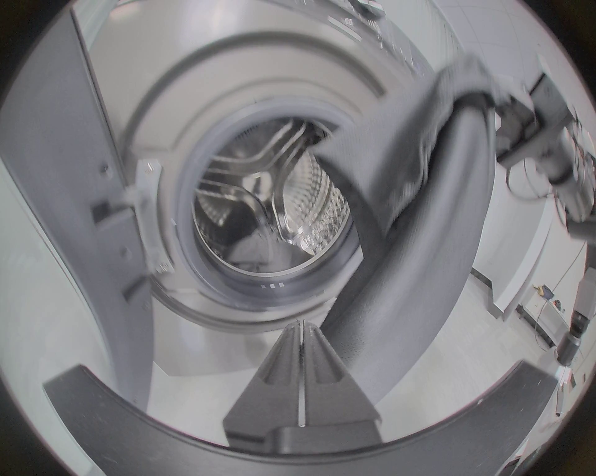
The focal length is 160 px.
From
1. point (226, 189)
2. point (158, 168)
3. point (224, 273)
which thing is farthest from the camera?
point (226, 189)

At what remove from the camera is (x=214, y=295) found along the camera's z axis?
222 millimetres

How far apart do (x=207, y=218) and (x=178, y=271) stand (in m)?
0.315

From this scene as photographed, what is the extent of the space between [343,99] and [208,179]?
0.383 m

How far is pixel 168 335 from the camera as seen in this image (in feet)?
0.699

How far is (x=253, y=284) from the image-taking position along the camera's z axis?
0.314 metres

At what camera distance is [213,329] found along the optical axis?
24.3cm

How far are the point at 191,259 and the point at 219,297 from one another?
0.267 feet

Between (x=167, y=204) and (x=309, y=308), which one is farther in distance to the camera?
(x=309, y=308)

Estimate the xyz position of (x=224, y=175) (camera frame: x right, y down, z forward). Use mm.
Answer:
(-202, -170, 403)

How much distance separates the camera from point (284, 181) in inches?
18.67

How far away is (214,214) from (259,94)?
0.404 m

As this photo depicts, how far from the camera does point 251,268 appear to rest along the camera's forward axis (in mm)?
390

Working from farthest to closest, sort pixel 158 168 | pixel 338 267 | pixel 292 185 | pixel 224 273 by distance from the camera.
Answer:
pixel 292 185 > pixel 338 267 > pixel 224 273 > pixel 158 168

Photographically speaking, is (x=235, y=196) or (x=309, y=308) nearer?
(x=309, y=308)

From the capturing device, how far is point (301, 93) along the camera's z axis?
14.0 centimetres

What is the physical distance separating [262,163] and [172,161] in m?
0.323

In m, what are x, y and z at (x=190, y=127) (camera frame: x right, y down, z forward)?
(-0.104, -0.106, 0.119)

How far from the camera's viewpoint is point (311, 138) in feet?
1.489

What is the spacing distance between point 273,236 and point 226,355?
1.132 feet

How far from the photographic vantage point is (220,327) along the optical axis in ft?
0.828

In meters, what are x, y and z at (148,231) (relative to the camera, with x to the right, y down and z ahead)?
(-0.168, -0.006, 0.141)

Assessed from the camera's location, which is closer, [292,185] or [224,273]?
[224,273]
